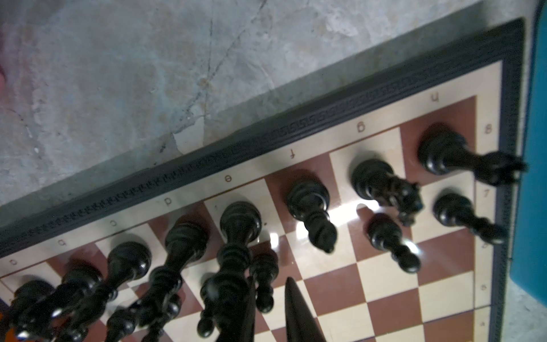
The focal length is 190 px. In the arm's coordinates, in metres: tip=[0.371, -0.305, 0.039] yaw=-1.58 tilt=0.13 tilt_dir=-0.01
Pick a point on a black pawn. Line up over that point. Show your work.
Black pawn: pixel (263, 266)
Where the gripper would land: (268, 286)
Error right in the image: about -0.002 m
Error up in the image: about 0.005 m
Image right, in the arm's axes = (cos(yaw), sin(yaw)) = (cos(-1.58), sin(-1.58)) = (-0.009, -1.000)
Image up, in the arm's axes = (-sin(yaw), cos(yaw)) = (1.000, -0.009)
Move = error right * image right + error up * image up = -0.002 * (-0.009, -1.000) + 0.005 * (1.000, -0.009) = (0.005, 0.002) m
Goal = tip + move = (0.371, -0.305) + (0.005, 0.002) = (0.376, -0.303) m
Distance to move = sqrt(0.005^2 + 0.002^2) = 0.005 m
Lined up before moving (within 0.02 m)? 0.005 < 0.02, so yes
